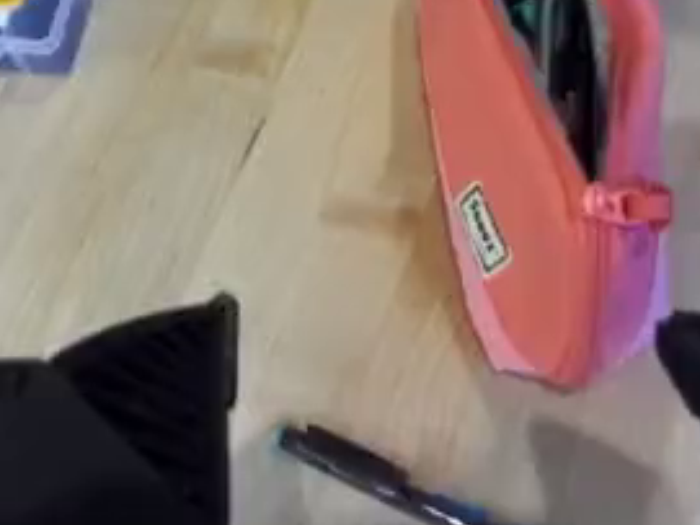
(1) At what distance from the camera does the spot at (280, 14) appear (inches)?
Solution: 19.0 inches
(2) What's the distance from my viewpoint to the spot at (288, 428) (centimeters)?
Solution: 40.1 centimeters
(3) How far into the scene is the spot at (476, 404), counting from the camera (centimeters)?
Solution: 41.0 centimeters
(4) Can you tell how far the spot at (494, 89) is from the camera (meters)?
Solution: 0.369 meters
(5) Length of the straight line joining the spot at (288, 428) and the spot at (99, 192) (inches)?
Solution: 5.9 inches
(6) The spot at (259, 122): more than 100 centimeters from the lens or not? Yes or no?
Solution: no
